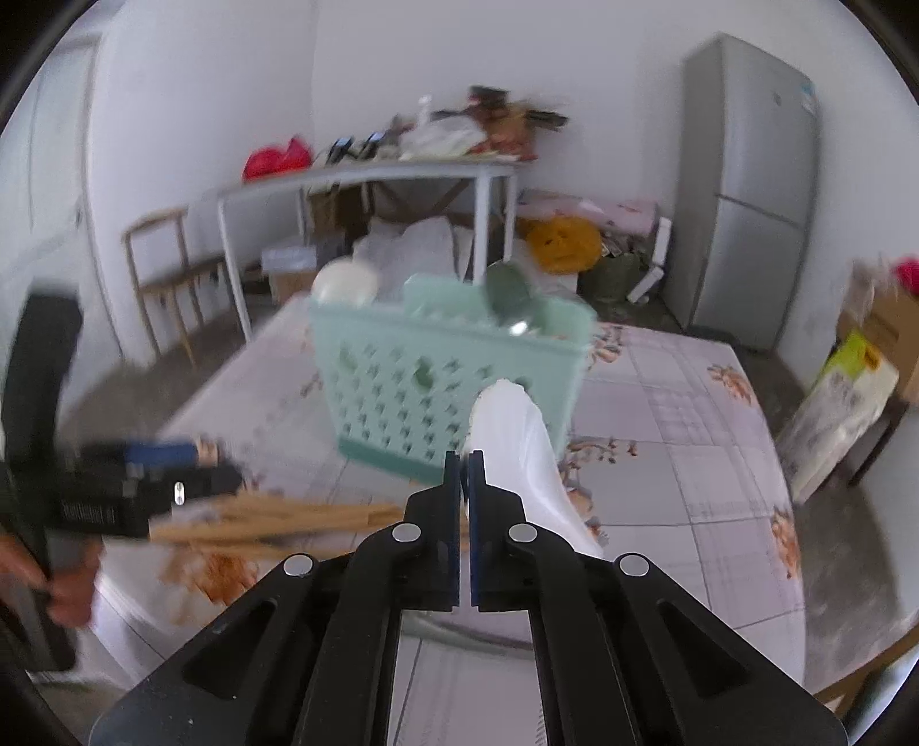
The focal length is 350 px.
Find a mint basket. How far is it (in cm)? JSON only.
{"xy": [403, 374], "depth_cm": 21.4}
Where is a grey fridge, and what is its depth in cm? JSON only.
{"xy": [738, 203], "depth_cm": 107.5}
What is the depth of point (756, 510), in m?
0.223
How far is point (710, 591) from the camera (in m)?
0.172
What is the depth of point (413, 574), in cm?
6.8
